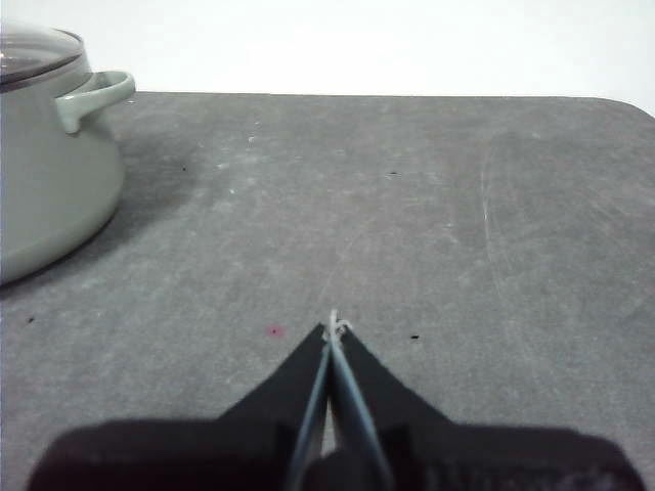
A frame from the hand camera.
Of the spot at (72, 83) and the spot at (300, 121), the spot at (300, 121) is lower.
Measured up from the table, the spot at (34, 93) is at 12.6 cm.
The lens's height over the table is 21.0 cm.
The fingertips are 11.4 cm off the table.
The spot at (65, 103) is 11.6 cm above the table.
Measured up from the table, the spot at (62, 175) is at 7.2 cm.
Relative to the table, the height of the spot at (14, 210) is 6.3 cm.
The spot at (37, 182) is 7.5 cm above the table.
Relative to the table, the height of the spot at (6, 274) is 2.2 cm.
